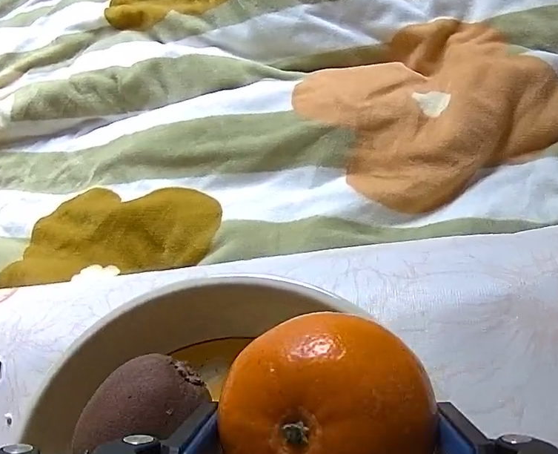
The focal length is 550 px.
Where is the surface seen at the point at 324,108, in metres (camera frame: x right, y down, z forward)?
(0.044, -0.118, 0.542)

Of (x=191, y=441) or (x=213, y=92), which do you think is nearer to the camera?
(x=191, y=441)

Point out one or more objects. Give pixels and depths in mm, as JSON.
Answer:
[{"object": "kiwi", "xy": [138, 402], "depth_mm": 203}, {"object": "flowered green-striped quilt", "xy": [316, 72], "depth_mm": 608}, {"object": "bowl", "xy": [71, 361], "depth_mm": 231}]

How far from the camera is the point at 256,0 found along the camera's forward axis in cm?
65.6

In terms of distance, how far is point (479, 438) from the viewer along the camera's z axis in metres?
0.10

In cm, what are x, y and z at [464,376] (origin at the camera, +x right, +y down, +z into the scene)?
(7.7, 6.2, 21.5)

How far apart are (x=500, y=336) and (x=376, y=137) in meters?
0.33

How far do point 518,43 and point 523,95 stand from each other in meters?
0.08

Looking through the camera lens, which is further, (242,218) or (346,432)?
(242,218)

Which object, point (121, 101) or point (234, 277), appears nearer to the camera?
point (234, 277)

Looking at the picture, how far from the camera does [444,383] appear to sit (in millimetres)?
216

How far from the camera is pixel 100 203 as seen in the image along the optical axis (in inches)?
23.14

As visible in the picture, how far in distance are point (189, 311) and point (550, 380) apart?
157 mm

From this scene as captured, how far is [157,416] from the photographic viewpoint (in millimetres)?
199

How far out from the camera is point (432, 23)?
0.59 metres

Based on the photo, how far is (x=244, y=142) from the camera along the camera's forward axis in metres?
0.55

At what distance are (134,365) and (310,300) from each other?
0.08 metres

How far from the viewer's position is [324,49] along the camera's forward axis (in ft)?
2.01
